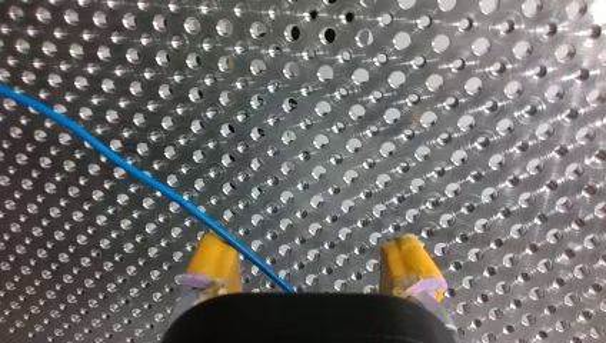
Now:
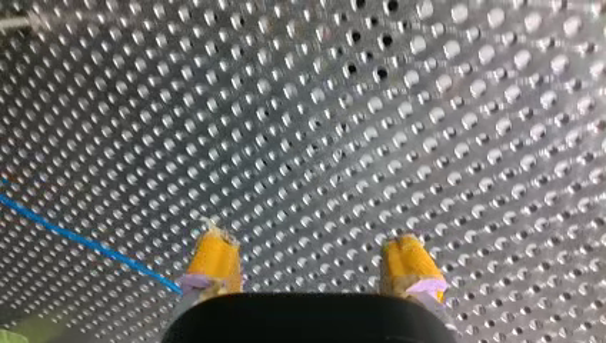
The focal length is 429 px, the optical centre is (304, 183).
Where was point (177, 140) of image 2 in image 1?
[86, 43]
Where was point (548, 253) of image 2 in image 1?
[564, 135]
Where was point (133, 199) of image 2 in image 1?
[39, 136]
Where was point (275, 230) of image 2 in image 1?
[220, 154]
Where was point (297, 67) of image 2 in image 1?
out of view
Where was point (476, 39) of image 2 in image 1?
out of view
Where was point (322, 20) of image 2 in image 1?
out of view
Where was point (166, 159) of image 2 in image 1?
[74, 72]
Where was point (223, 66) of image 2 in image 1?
out of view
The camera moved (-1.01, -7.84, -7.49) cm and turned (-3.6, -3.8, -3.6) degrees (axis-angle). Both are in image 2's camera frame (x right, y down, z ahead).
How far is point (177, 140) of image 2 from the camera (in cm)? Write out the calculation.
In image 1: (86, 43)
Lens distortion: small
With the camera's turn undone = (86, 43) rotated by (3.6, 3.8, 3.6) degrees = (126, 5)
Shift in y = 5 − 140 = -135 px
Pixels from centre = 5 − 183 = -178 px
Depth = (focal length × move down − pixels from centre × move ahead) ÷ shift = (429 × (-7.84) − (-178) × (-7.49)) ÷ (-135) = (-3363.36 − 1333.22) ÷ (-135) = -4696.58 ÷ (-135) = 34.8 cm
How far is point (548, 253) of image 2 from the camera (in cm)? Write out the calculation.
In image 1: (564, 135)
Lens distortion: small
With the camera's turn undone = (564, 135) rotated by (3.6, 3.8, 3.6) degrees = (610, 123)
Shift in y = 123 − 253 = -130 px
Pixels from centre = 123 − 183 = -60 px
Depth = (focal length × move down − pixels from centre × move ahead) ÷ shift = (429 × (-7.84) − (-60) × (-7.49)) ÷ (-130) = (-3363.36 − 449.4) ÷ (-130) = -3812.76 ÷ (-130) = 29.3 cm
